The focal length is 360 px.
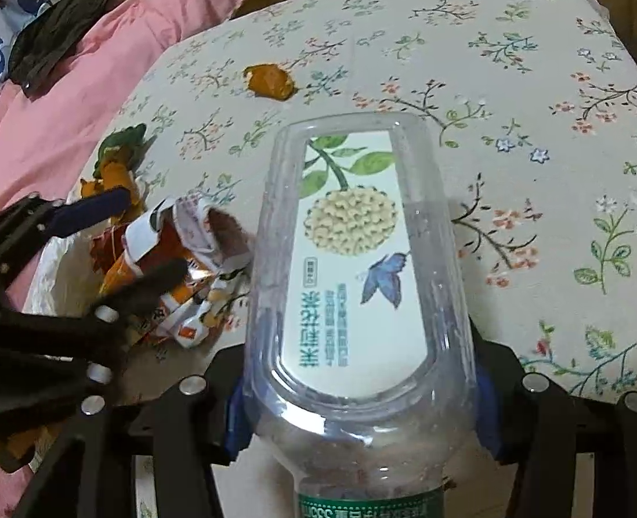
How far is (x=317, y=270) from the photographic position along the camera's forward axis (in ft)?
0.30

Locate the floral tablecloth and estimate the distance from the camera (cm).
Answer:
(538, 69), 16.5 cm

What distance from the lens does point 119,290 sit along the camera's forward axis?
0.13 meters

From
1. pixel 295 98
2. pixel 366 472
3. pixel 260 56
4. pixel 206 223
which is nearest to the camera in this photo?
pixel 366 472

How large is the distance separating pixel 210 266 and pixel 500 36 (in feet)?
0.78

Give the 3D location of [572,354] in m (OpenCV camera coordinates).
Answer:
(0.091, 0.037, 0.102)

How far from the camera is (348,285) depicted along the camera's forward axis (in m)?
0.09

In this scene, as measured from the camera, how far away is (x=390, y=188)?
0.320 ft

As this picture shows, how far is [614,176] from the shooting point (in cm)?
12.0

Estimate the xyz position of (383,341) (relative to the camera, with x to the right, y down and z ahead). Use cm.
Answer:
(1.4, 1.9, 7.9)

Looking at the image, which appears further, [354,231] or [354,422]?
[354,231]

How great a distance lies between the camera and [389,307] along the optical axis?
8.3cm

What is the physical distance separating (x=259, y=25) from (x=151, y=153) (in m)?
0.19

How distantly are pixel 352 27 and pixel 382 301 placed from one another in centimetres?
27.6

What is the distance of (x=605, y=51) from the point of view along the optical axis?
147 mm

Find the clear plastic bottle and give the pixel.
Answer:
(357, 256)

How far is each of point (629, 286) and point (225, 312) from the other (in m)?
0.18

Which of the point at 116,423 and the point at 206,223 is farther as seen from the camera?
the point at 206,223

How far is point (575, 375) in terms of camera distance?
98 mm
